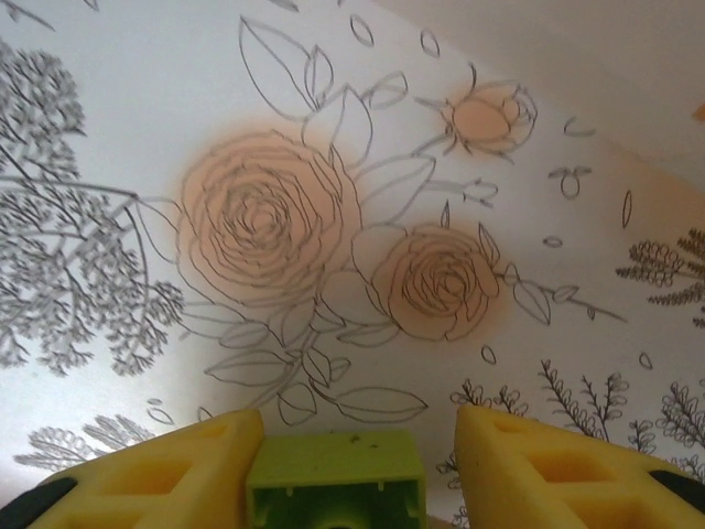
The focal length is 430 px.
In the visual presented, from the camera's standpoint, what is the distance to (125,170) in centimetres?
9.5

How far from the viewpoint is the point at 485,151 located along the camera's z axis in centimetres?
9.8

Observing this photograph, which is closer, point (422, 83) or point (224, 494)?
point (224, 494)

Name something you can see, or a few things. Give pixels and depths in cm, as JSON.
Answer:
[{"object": "light green brick", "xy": [337, 476], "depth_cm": 7.5}]

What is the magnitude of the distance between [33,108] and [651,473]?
0.443ft

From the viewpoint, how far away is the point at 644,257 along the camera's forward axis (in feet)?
0.327

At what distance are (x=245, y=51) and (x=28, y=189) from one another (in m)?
0.057

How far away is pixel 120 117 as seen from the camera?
0.310 feet

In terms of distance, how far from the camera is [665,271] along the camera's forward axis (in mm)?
100

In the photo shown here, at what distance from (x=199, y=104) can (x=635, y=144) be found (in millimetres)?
100

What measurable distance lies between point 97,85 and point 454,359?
101mm

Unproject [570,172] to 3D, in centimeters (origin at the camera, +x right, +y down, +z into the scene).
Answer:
(4.9, -2.1, 9.9)

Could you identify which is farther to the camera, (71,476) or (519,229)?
(519,229)

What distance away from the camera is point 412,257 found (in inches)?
3.84

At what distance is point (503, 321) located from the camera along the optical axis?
0.324 ft

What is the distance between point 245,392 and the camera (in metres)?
0.097

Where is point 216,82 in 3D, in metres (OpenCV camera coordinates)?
(-0.031, -0.040, 0.095)
